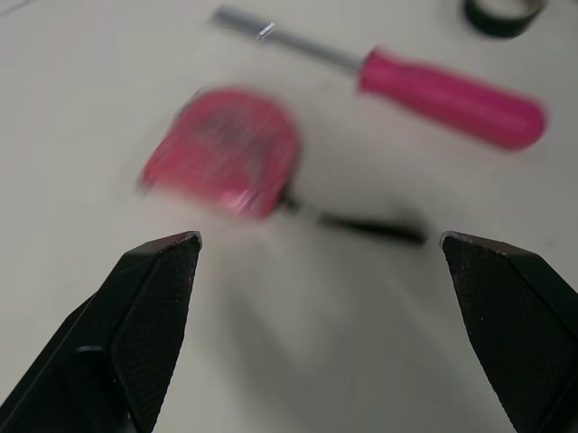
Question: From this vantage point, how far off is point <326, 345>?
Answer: Its depth is about 13.3 centimetres.

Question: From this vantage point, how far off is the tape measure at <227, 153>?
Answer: Its depth is about 15.2 centimetres.

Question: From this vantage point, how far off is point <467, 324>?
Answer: Its depth is about 8.8 centimetres.

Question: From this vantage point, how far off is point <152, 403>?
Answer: Its depth is about 6.8 centimetres.

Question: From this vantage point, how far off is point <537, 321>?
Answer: Its depth is about 6.3 centimetres.

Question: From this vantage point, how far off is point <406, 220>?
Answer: Its depth is about 15.0 centimetres.

